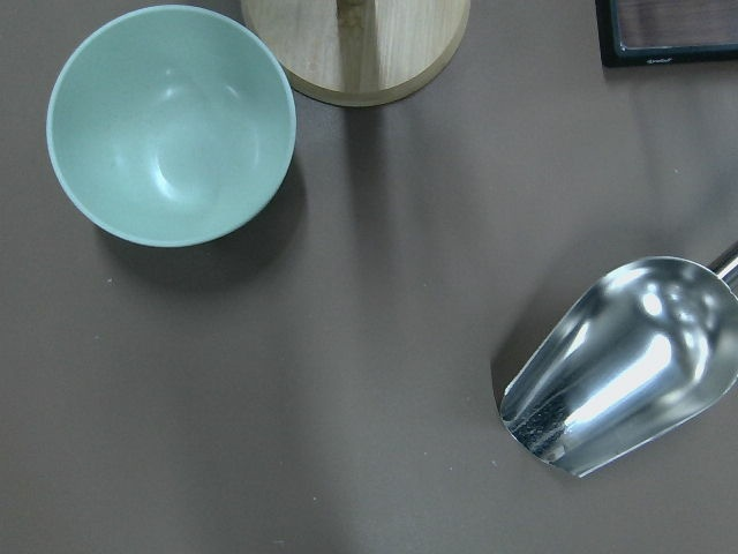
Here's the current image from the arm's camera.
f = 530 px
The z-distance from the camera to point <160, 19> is 29.9 cm.
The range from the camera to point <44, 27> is 34.9 cm.
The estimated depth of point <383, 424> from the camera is 33.8 cm.
